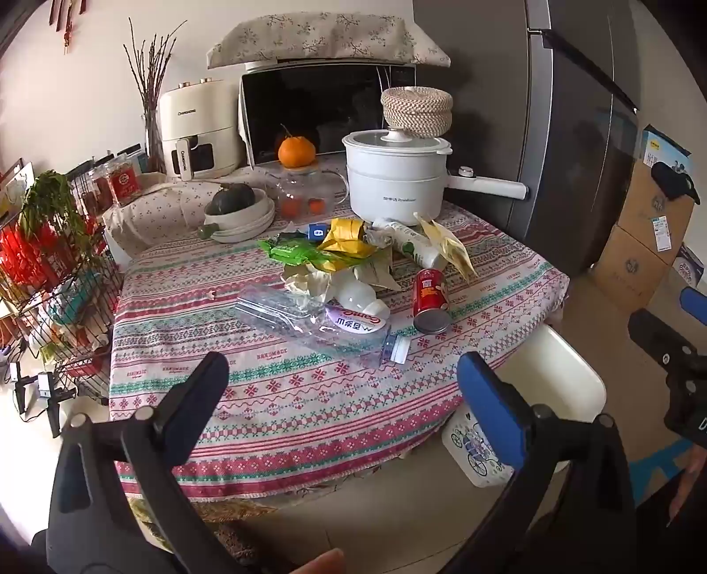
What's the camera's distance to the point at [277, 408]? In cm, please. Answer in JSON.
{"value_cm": 27.7}

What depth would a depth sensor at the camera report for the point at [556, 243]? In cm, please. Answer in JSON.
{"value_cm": 64.1}

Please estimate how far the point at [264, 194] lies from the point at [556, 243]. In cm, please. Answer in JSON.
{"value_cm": 84.8}

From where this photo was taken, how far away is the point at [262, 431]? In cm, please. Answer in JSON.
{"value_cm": 24.9}

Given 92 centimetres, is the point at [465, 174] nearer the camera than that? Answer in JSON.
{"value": true}

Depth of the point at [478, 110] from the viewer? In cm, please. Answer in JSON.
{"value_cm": 59.1}

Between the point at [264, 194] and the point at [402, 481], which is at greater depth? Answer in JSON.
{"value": "point at [264, 194]"}

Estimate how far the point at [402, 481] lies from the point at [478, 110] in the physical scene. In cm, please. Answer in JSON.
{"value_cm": 94.0}

